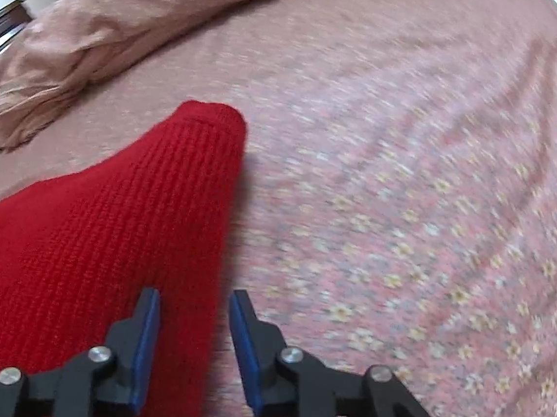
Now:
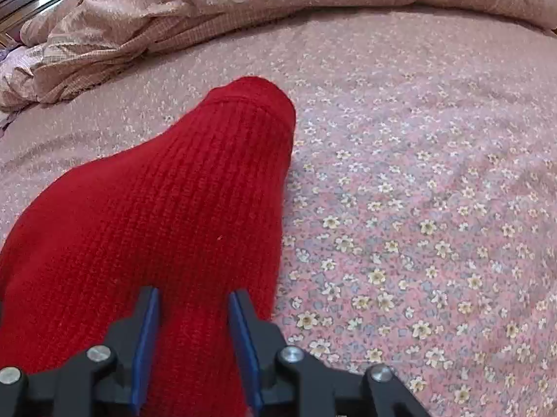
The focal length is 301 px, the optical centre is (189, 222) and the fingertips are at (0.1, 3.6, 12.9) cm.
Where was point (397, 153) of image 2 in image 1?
[307, 133]
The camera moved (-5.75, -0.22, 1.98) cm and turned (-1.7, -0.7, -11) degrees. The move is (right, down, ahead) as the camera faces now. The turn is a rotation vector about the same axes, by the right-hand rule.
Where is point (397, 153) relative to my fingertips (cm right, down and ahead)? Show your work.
Match in image 1: (307, 133)
Lens distortion: too large to triangulate
Depth by eye ≈ 19.1 cm
Right of the camera ≈ 16.4 cm
Down from the camera ≈ -5.4 cm
From the fingertips = (right, down, depth) - fingertips = (16.4, -5.4, 19.1) - (0.1, 3.6, 12.9) = (16.3, -9.0, 6.2) cm
Between the fingers? no
